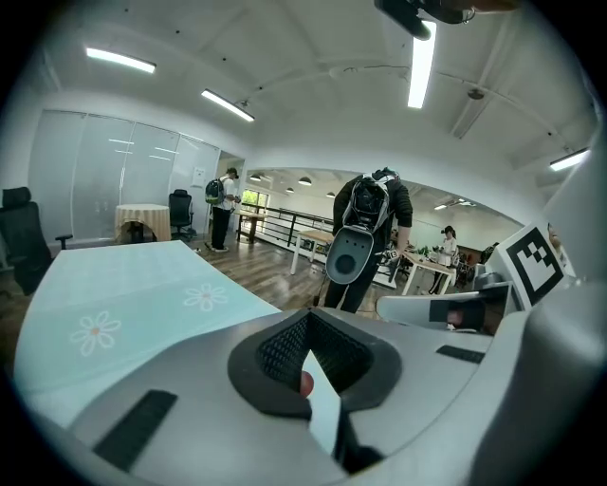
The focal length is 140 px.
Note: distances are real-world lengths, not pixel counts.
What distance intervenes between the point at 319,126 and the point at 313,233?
8.468 ft

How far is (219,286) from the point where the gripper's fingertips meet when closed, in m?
0.538

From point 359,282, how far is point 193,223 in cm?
372.8

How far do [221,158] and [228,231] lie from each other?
2171 mm

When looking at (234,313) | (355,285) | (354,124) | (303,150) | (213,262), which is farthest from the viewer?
(303,150)

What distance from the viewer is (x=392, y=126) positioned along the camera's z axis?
2.174 metres

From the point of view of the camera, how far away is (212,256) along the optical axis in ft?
7.338

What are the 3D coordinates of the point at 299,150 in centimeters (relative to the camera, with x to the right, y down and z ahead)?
(-14.4, -219.5, 316.0)

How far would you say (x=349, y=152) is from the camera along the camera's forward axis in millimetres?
2663

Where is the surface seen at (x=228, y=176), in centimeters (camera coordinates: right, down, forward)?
(-138.7, -116.1, 227.9)

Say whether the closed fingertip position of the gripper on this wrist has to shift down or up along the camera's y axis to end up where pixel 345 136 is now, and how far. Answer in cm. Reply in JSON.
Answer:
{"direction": "up", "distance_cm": 230.3}

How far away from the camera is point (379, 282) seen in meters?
2.662

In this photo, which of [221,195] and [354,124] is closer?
[221,195]

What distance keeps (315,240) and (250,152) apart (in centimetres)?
357.7

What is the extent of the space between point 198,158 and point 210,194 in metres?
1.583

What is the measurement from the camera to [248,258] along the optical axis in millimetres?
2552

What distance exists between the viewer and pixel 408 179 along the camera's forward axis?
2.236 metres

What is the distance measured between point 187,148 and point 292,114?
8.665ft

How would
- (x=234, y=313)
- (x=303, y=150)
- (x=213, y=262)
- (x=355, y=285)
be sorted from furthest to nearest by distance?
(x=303, y=150) > (x=213, y=262) > (x=355, y=285) > (x=234, y=313)

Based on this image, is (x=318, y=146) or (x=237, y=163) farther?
(x=237, y=163)

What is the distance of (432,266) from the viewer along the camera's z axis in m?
1.957

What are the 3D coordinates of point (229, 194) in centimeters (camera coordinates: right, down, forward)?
(-128.5, -78.4, 219.9)

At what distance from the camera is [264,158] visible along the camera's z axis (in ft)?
11.995

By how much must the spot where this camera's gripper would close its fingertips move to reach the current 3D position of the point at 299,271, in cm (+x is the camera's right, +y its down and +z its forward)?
(-11.6, 50.5, 246.9)

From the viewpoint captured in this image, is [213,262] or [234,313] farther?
[213,262]

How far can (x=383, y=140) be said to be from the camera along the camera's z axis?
231.9cm

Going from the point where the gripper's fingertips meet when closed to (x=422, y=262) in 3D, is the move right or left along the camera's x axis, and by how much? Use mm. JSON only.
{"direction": "right", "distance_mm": 2012}
